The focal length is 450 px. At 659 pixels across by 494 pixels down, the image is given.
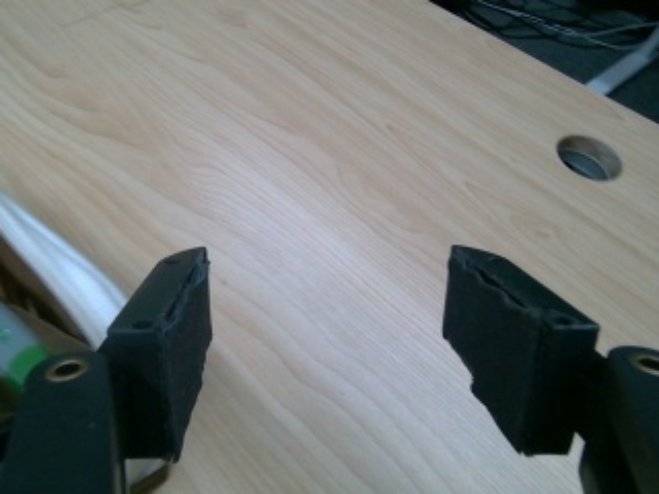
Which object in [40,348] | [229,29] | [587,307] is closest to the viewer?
[40,348]

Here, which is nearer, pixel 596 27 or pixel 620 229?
pixel 620 229

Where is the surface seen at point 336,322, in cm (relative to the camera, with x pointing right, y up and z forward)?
(0.3, -4.2, 25.4)

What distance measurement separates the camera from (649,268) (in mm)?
308

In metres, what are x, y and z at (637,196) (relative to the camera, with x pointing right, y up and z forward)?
(0.222, 0.037, 0.344)

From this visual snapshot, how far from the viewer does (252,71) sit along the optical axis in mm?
373

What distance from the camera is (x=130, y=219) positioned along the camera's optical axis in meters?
0.275

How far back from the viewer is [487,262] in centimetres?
9.5

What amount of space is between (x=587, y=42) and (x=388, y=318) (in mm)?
1892

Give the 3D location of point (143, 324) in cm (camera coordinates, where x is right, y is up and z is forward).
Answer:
(-3.0, -1.2, 6.9)

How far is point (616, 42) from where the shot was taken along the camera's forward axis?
1717 millimetres

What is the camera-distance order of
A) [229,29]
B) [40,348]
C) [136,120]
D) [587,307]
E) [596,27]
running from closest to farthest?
[40,348] < [587,307] < [136,120] < [229,29] < [596,27]

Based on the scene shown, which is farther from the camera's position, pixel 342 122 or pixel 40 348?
pixel 342 122

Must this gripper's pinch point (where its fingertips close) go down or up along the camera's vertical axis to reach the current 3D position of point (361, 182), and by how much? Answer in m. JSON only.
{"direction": "up", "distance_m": 0.052}

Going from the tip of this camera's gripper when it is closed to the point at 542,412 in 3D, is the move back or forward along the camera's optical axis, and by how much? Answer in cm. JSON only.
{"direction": "back", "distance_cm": 3.6}

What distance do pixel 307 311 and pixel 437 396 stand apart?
0.082 metres

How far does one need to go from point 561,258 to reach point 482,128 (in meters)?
0.123

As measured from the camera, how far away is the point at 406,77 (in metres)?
0.393

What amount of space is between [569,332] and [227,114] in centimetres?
31.3

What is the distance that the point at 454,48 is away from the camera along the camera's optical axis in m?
0.427

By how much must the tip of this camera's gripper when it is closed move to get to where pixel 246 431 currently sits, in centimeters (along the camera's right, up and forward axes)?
(-4.0, -8.4, 10.3)

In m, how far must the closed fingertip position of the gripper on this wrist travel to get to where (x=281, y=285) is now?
0.154

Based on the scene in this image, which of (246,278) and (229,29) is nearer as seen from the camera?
(246,278)

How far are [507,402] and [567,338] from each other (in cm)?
1.7

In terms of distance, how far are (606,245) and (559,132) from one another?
0.360ft

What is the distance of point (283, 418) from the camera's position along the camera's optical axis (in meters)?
0.221

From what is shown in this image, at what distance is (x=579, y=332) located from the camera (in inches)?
2.85
